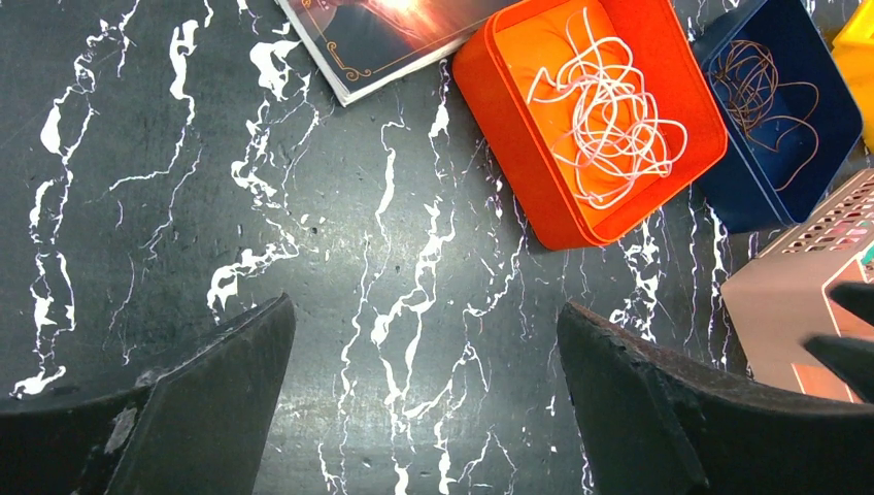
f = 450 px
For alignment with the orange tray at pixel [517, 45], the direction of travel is right.
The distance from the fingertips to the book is 23.6 cm.
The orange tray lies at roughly 36.9 cm from the camera.
